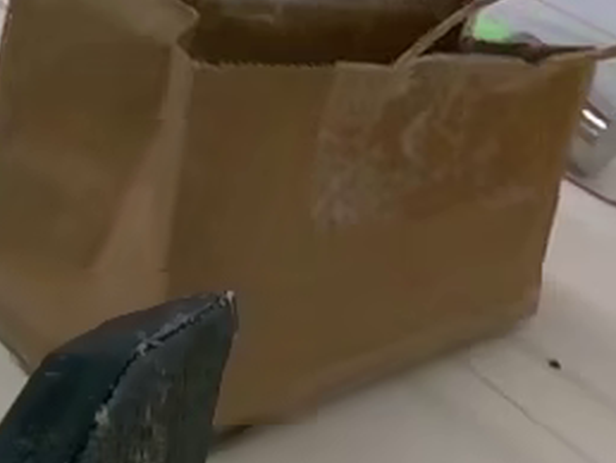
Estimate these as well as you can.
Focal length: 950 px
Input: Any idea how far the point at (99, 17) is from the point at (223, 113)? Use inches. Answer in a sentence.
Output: Taking depth into account, the point at (99, 17) and the point at (223, 113) are 1.7 inches apart.
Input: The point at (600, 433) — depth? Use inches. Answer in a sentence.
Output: From the viewpoint of this photo, the point at (600, 433) is 13.2 inches away.
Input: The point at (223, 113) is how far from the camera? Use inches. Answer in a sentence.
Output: Relative to the camera, the point at (223, 113) sits at a depth of 9.6 inches.
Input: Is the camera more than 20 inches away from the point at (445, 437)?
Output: no
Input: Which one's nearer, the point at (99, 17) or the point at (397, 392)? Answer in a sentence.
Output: Between the point at (99, 17) and the point at (397, 392), the one more in the foreground is the point at (99, 17).
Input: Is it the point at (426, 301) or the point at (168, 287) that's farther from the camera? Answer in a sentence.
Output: Out of the point at (426, 301) and the point at (168, 287), the one further from the camera is the point at (426, 301).
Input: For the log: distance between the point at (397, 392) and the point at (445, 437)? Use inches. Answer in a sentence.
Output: Taking depth into account, the point at (397, 392) and the point at (445, 437) are 1.0 inches apart.
